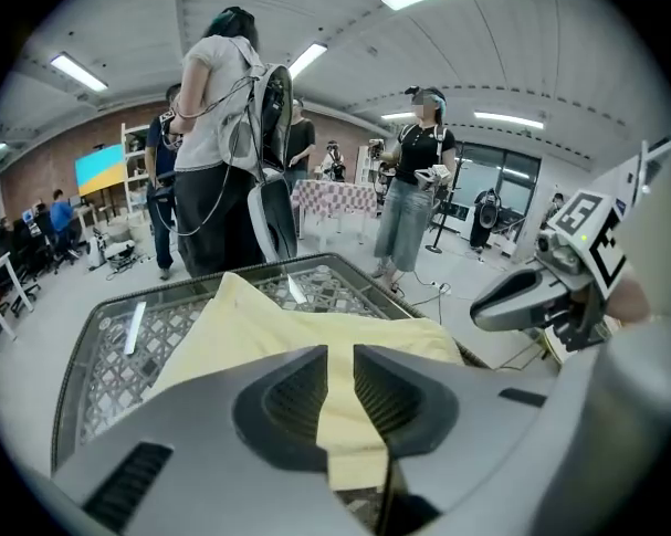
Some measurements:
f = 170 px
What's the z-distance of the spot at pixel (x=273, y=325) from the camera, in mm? Its depth is about 215 millimetres.
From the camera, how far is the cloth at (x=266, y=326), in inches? I'd estimate 8.4 inches.
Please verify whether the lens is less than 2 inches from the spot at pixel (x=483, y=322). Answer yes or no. no
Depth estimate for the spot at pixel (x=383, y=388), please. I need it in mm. Roughly 79 millimetres.
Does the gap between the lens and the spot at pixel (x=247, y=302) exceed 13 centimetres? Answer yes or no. yes
